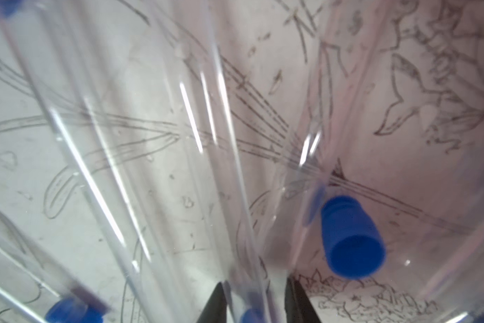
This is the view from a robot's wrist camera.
the blue stopper seen at (354, 248) depth - 0.06 metres.
